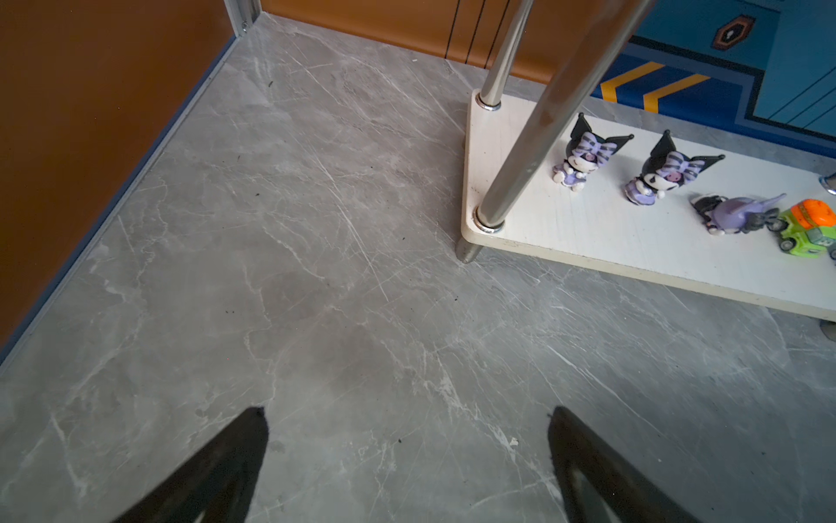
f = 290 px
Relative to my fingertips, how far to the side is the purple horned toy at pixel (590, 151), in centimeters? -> 16.2 right
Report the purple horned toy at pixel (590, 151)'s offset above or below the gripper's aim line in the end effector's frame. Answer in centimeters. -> 4.9 up
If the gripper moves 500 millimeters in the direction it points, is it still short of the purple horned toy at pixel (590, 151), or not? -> No.
